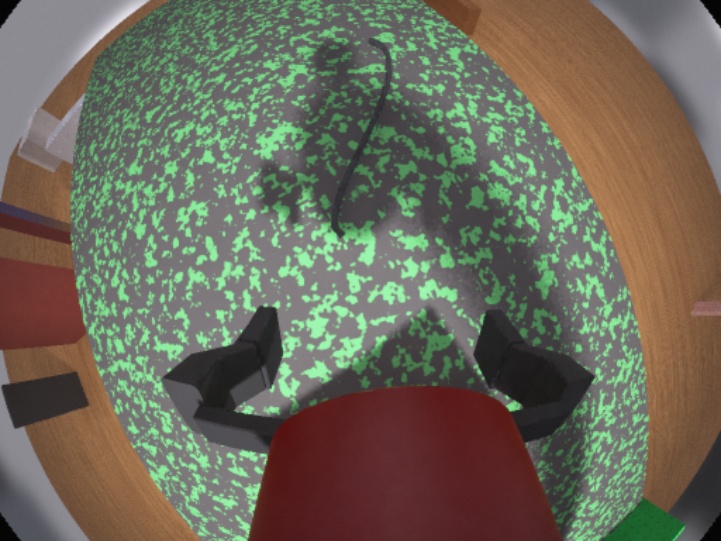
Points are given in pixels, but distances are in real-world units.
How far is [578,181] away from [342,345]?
0.28 m

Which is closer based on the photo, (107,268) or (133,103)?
(107,268)

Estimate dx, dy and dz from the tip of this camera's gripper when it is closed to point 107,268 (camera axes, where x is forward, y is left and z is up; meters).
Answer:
(0.100, 0.290, 0.029)

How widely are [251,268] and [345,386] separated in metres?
0.12

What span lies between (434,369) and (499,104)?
0.854ft

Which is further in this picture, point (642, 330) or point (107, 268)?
point (642, 330)

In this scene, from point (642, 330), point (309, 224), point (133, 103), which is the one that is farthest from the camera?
point (642, 330)

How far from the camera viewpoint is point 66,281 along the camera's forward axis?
0.76m

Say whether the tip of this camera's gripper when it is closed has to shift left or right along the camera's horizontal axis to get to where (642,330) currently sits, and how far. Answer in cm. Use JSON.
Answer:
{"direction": "right", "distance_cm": 164.2}

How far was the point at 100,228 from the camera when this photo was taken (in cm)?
21.2

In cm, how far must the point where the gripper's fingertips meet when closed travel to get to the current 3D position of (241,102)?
26.4

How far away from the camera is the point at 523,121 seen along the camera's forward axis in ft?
0.70

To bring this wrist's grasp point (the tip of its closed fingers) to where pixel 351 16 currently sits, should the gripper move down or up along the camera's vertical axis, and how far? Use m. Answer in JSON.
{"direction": "up", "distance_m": 0.347}

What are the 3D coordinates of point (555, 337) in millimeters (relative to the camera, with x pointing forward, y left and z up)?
(190, -172, -59)

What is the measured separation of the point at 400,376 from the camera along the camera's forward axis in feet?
0.63

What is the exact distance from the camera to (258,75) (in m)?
0.23

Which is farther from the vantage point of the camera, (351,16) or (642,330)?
(642,330)

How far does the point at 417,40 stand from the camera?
226mm

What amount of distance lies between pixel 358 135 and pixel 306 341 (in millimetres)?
174

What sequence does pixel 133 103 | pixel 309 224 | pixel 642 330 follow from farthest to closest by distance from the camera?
pixel 642 330 > pixel 133 103 > pixel 309 224

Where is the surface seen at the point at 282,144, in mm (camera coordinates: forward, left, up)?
(213, 69, 111)

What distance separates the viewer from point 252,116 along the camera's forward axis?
218 mm

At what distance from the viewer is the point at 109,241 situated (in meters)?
0.21

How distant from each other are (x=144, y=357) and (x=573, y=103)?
2.10 meters

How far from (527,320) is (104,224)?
0.45 m

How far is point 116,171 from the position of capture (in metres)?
0.22

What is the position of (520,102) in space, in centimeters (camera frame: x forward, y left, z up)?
(21.5, -17.2, 18.1)
